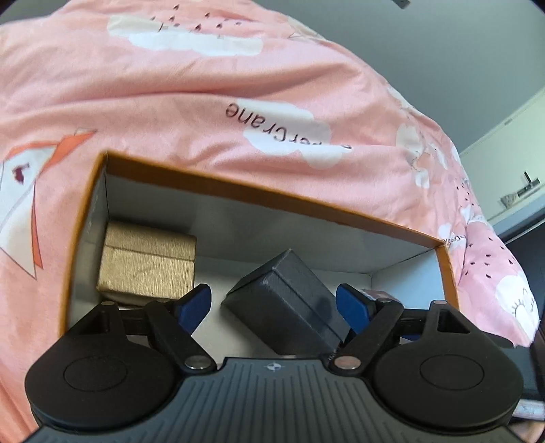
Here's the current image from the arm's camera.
What's the distance to point (200, 62) from the camera position? 22.6 centimetres
Give the 3D distance separating point (80, 238) and point (316, 53). 39.7 centimetres
How far from point (253, 335) is point (200, 62)? 28.0 centimetres
Estimate the camera's range to point (161, 220). 14.4 centimetres
